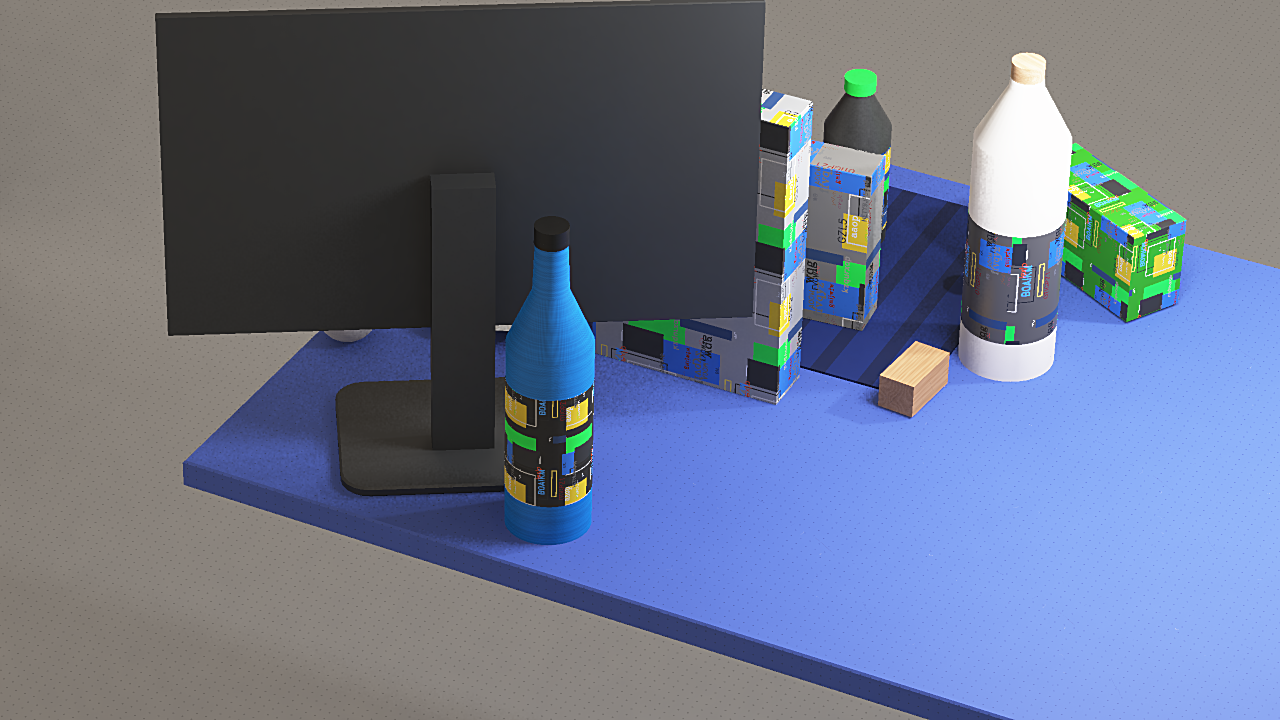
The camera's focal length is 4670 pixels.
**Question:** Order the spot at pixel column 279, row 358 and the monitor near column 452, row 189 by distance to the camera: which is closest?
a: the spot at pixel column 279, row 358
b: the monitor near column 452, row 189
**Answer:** b

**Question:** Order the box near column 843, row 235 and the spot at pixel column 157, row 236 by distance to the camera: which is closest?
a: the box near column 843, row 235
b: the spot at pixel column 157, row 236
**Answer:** a

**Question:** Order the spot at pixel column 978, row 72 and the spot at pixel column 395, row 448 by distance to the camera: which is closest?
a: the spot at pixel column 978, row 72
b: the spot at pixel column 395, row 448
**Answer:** b

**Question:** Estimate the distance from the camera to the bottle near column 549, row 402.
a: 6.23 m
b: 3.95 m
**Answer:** b

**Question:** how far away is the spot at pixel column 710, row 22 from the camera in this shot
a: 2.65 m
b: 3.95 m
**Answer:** b

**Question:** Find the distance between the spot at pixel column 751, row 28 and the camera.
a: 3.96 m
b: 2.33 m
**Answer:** a

